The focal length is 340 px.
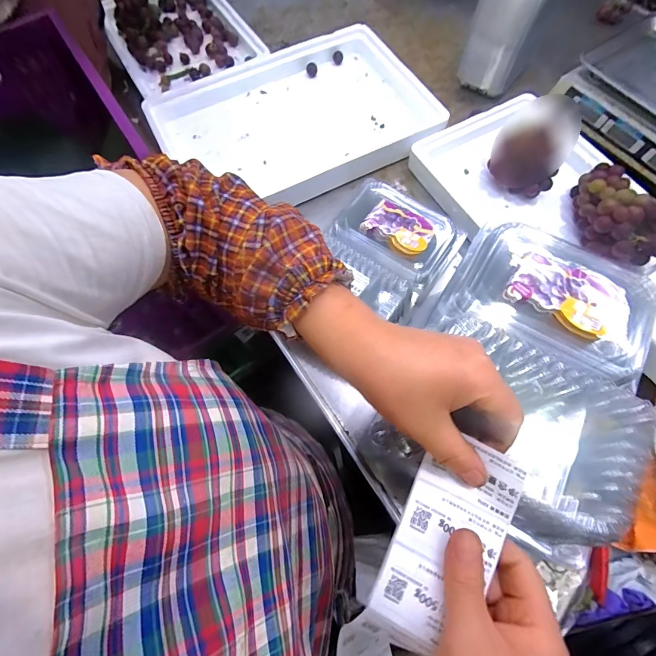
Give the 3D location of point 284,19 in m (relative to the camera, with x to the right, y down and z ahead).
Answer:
(-0.113, -0.805, 0.893)

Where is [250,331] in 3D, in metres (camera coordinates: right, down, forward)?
(-0.147, 0.006, 0.651)

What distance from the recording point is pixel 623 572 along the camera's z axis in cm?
42.2

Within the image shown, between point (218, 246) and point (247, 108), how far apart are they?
27.10 inches

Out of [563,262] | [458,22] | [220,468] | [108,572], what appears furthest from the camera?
[458,22]

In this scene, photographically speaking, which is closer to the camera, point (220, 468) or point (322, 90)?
point (220, 468)

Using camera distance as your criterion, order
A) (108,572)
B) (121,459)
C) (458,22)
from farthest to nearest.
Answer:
(458,22)
(121,459)
(108,572)

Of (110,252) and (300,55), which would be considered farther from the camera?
(300,55)

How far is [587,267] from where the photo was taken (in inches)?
14.69

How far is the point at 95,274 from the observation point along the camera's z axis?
218 millimetres

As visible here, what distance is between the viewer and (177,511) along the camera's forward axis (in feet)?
0.60

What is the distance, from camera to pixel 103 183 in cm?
24.3

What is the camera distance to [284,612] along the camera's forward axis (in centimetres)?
21.1

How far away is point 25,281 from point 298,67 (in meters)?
0.84

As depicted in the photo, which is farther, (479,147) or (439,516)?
(479,147)

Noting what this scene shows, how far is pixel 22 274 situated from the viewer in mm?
181

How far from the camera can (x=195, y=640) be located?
169mm

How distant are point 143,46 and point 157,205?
994 millimetres

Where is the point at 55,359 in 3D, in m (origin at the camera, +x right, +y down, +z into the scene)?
(-0.142, 0.017, 0.178)

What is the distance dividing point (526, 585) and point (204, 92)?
960mm

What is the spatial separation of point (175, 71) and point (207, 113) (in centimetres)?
19.1

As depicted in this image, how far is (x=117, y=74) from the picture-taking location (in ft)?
2.95

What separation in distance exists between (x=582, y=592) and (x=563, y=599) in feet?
0.10
